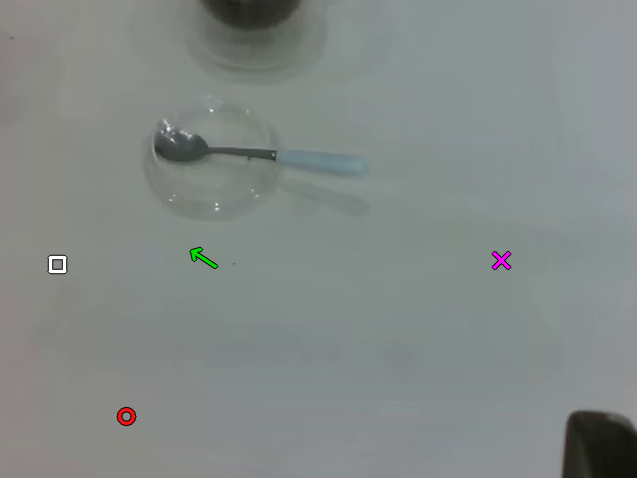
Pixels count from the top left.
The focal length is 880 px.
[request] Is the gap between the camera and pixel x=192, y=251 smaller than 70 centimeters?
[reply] Yes.
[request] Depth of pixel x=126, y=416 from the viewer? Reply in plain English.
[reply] Along the camera's viewing axis, pixel x=126, y=416 is 47.5 centimeters out.
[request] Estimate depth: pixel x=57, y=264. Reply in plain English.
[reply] The picture puts pixel x=57, y=264 at a depth of 52.2 centimeters.
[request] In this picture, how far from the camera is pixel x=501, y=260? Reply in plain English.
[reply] Seen from the camera, pixel x=501, y=260 lies at a depth of 52.7 centimeters.
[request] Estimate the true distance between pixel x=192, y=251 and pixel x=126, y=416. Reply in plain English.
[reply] The Euclidean distance from pixel x=192, y=251 to pixel x=126, y=416 measures 10.6 centimeters.
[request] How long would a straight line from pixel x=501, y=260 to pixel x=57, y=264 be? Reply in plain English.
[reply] The vector from pixel x=501, y=260 to pixel x=57, y=264 has a length of 26.4 centimeters.
